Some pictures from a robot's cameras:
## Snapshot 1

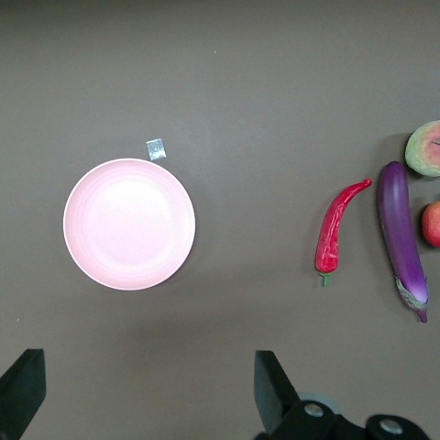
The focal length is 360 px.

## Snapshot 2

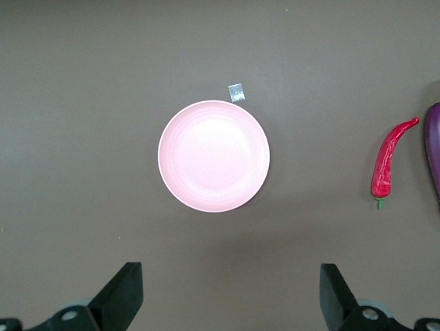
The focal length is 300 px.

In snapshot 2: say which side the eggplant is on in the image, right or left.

Right

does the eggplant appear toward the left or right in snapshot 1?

Right

